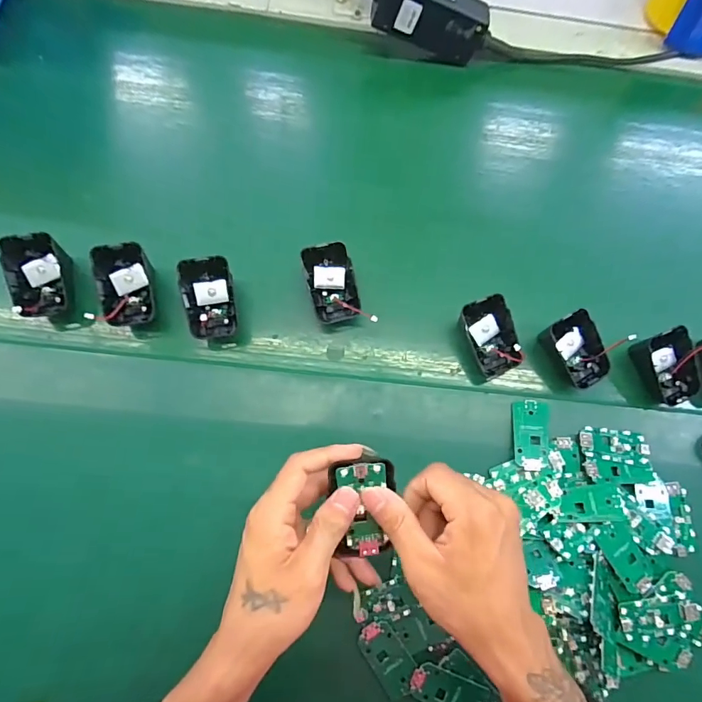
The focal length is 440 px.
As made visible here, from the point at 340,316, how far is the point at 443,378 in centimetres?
11.4

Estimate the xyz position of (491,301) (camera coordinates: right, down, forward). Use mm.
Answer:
(131, -42, 391)

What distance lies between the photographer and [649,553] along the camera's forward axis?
1.099 feet

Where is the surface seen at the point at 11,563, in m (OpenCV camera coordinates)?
(-0.337, 0.219, 0.460)

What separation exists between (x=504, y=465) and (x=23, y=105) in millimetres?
830

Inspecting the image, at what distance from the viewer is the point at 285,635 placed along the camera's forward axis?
0.243 metres

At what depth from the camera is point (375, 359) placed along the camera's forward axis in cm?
41.7

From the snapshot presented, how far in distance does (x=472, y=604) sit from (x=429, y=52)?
54.5 cm

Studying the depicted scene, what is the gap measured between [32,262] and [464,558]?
439 millimetres

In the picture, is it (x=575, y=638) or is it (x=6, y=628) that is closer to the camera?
(x=575, y=638)

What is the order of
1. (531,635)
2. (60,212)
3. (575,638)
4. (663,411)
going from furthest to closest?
(60,212)
(663,411)
(575,638)
(531,635)

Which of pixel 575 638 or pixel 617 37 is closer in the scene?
pixel 575 638

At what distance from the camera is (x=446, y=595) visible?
240mm

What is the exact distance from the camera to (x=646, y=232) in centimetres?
55.1

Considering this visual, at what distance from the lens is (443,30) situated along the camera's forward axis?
1.594 feet

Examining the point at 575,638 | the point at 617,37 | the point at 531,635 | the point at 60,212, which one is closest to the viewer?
the point at 531,635

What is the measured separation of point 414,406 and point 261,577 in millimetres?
197

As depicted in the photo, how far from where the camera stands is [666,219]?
52.9 cm

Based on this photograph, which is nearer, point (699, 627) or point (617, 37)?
point (699, 627)

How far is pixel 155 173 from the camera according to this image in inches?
33.08

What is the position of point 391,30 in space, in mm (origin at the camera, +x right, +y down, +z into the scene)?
(49, -330, 490)

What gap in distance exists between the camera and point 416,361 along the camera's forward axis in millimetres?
413

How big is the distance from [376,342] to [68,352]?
49.3 centimetres
